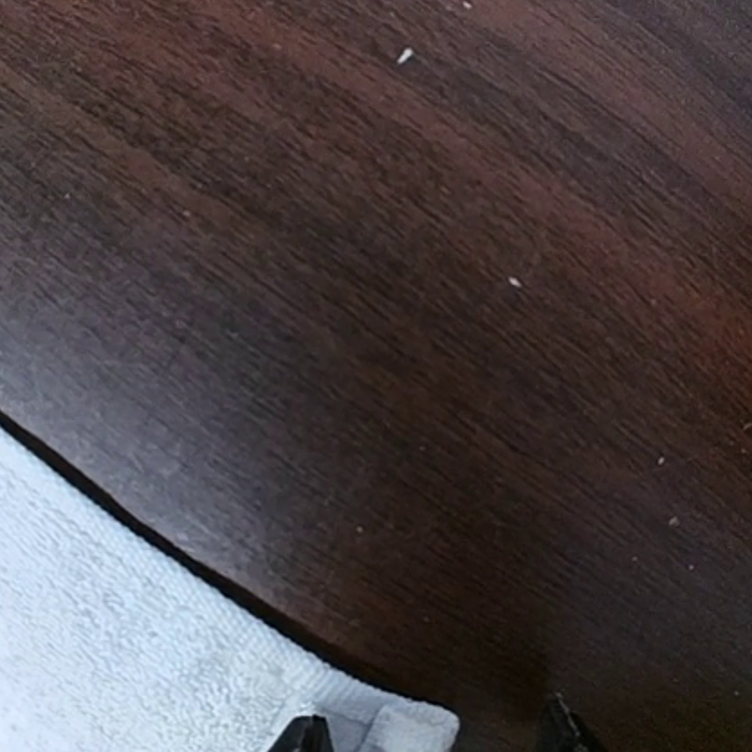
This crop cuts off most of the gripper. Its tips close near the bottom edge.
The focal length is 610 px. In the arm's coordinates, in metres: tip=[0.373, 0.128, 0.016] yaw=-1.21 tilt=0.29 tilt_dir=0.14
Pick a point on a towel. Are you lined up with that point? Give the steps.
Towel: at (55, 693)
Spot straight below the gripper: (434, 725)
Gap right in the picture ≈ -0.072 m
Gap up in the picture ≈ 0.005 m
Picture right, in the arm's axes = (cos(yaw), sin(yaw)) = (cos(-1.21), sin(-1.21)) = (0.353, -0.936)
Picture up, in the arm's axes = (-sin(yaw), cos(yaw)) = (0.936, 0.353)
Move = gap right * picture right + gap up * picture up = -0.072 * (0.353, -0.936) + 0.005 * (0.936, 0.353) = (-0.021, 0.069) m
Goal = tip + move = (0.373, 0.128) + (-0.021, 0.069) = (0.352, 0.197) m
Distance to move = sqrt((-0.021)^2 + 0.069^2) = 0.072 m
Lined up (within 0.02 m)? 0.072 >= 0.02, so no
